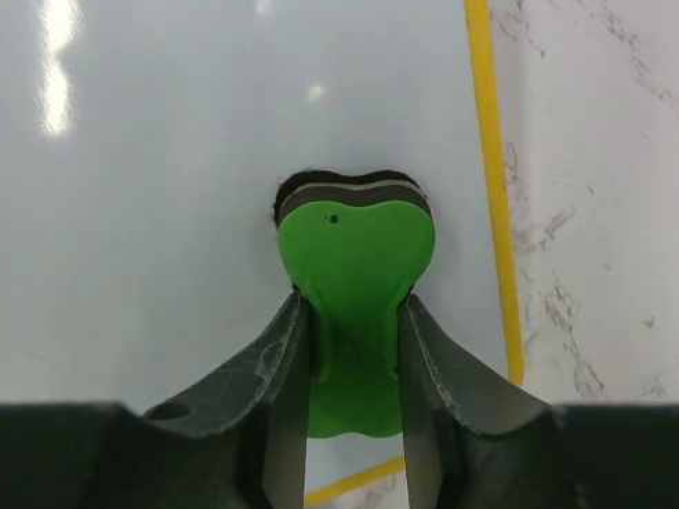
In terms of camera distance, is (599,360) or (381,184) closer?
(381,184)

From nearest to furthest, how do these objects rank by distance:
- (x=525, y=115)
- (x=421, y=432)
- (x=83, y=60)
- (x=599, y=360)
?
(x=421, y=432) → (x=83, y=60) → (x=599, y=360) → (x=525, y=115)

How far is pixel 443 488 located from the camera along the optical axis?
0.07 meters

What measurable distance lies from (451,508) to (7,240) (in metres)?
0.13

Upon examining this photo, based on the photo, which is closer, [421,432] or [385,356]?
[421,432]

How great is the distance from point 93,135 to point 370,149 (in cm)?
6.9

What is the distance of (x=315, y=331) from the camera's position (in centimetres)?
13.4

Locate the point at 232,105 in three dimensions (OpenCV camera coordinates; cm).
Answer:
(-2.6, -3.7, 13.2)

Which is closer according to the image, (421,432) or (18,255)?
(421,432)

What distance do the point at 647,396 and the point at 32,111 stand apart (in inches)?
9.35

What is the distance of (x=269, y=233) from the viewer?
0.15 meters

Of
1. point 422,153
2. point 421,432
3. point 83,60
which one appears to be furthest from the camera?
point 422,153

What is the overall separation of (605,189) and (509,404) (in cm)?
20.3

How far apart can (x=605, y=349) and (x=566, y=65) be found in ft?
0.47

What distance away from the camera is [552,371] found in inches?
8.76

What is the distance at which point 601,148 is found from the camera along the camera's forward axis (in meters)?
0.25

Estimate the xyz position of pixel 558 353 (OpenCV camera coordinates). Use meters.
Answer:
(0.092, 0.042, 0.224)

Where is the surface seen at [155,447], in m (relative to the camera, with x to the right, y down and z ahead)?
(-0.014, 0.015, 0.042)

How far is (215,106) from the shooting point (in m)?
0.13

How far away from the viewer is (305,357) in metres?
0.12

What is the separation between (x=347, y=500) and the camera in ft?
0.69

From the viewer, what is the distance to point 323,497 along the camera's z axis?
0.20m

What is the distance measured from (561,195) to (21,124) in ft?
0.70
